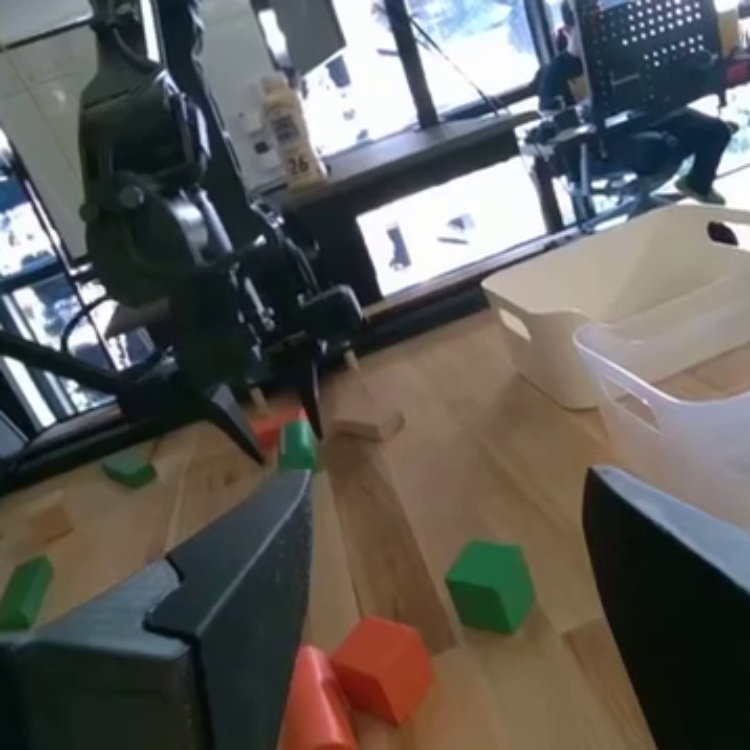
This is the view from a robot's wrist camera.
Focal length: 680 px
Question: answer left or right: which way must the green cube @ <489, 579> move to be horizontally centred in the image?
Answer: Left.

Question: Tell me: right or left, which direction moves the gripper away from the red block @ <382, 658>?
Answer: Right.

